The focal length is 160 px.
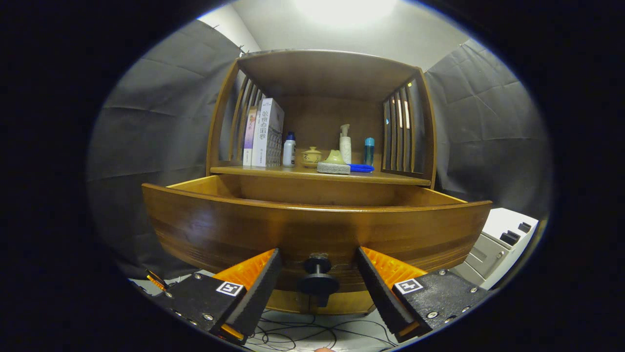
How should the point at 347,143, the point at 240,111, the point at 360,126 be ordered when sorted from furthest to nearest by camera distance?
the point at 360,126, the point at 347,143, the point at 240,111

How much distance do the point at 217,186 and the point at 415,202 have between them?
0.48m

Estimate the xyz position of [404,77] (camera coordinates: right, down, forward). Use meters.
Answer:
(0.283, -0.389, 0.348)

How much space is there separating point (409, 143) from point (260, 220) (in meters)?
0.48

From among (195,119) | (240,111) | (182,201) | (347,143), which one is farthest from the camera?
(195,119)

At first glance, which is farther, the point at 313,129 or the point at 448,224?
the point at 313,129

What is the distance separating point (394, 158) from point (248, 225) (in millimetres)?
544

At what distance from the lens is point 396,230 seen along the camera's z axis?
142 mm

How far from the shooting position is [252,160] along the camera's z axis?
1.614 feet

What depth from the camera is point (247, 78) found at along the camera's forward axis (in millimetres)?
391

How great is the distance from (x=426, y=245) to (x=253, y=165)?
50.2 centimetres

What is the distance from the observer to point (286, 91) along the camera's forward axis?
56.6 cm

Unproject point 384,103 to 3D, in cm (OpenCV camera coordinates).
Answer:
(29.9, -40.6, 58.9)

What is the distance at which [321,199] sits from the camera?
0.45m

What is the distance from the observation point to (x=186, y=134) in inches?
26.17

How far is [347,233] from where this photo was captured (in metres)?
0.14

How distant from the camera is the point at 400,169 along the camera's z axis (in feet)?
1.60

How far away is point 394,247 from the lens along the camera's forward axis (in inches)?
5.71

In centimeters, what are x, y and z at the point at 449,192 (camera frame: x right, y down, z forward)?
(88.4, 7.5, 79.2)

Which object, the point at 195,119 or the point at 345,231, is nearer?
the point at 345,231

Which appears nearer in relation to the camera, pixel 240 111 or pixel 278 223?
pixel 278 223

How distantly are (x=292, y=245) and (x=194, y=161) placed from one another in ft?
3.06

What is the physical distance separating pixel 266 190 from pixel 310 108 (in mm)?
450
